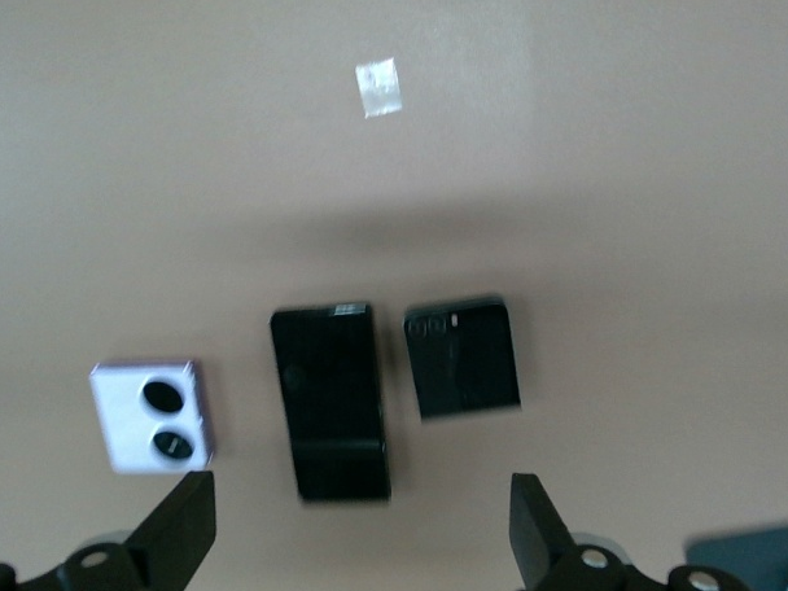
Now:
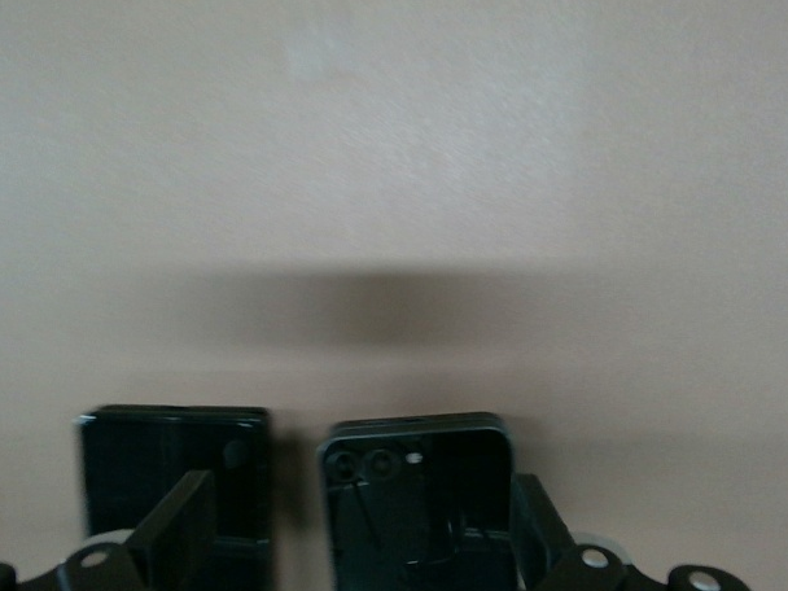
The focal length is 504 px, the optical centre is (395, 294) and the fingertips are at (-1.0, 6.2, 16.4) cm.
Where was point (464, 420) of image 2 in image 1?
[480, 300]
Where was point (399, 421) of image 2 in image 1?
[442, 304]
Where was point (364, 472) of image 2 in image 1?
[428, 332]
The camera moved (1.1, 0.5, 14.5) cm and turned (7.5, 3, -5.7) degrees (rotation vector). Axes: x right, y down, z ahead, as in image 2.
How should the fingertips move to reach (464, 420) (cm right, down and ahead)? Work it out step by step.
In image 1: (480, 300)
Lens distortion: small
Without the rotation = (480, 300) rotated by (-7.5, -3, 5.7) degrees = (450, 373)
Shift in y = 373 - 420 = -47 px
Pixels from centre = 373 - 294 = 79 px
Depth = (focal length * move down - pixels from centre * move ahead) / shift = (504 * 0.5 - 79 * 14.5) / (-47) = (252 - 1145.5) / (-47) = -893.5 / (-47) = 19.0 cm
Right of the camera = (x - centre x) * depth / focal length = (464 - 395) * 19.0 / 504 = 2.6 cm
Down from the camera = (y - centre y) * depth / focal length = (420 - 294) * 19.0 / 504 = 4.8 cm
From the fingertips = (right, down, depth) - fingertips = (2.6, 4.8, 19.0) - (-1.0, 6.2, 16.4) = (3.6, -1.4, 2.6) cm
Would closing now pinch that exact spot? no
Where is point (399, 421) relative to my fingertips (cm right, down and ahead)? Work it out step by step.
In image 1: (442, 304)
Lens distortion: small
Without the rotation = (442, 304) rotated by (-7.5, -3, 5.7) degrees = (411, 374)
Shift in y = 374 - 421 = -47 px
Pixels from centre = 374 - 294 = 80 px
Depth = (focal length * move down - pixels from centre * move ahead) / shift = (504 * 0.5 - 80 * 14.5) / (-47) = (252 - 1160) / (-47) = -908 / (-47) = 19.3 cm
Right of the camera = (x - centre x) * depth / focal length = (399 - 395) * 19.3 / 504 = 0.2 cm
Down from the camera = (y - centre y) * depth / focal length = (421 - 294) * 19.3 / 504 = 4.9 cm
From the fingertips = (right, down, depth) - fingertips = (0.2, 4.9, 19.3) - (-1.0, 6.2, 16.4) = (1.2, -1.3, 2.9) cm
Would closing now pinch that exact spot? no
